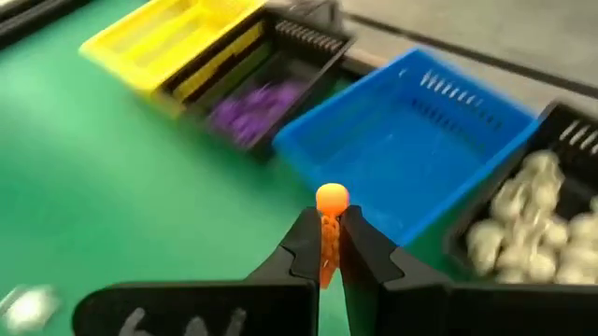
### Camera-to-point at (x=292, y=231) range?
8.3 cm.

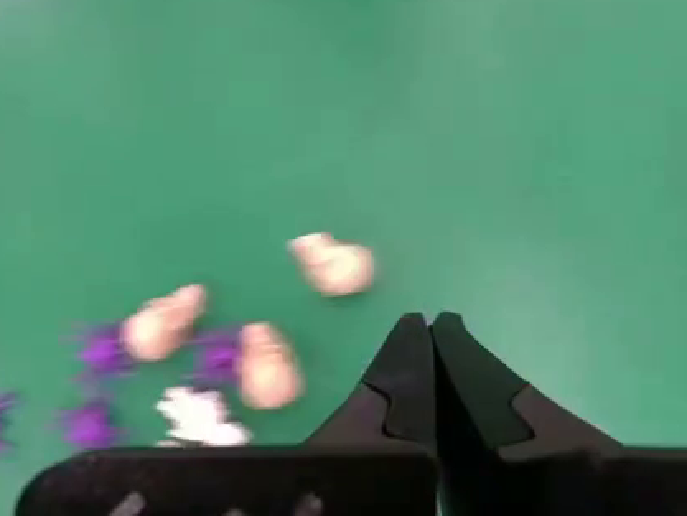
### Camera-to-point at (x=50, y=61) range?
27.6 cm.

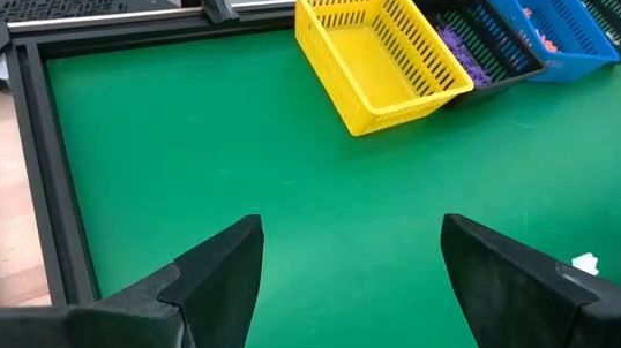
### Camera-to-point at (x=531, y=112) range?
40.9 cm.

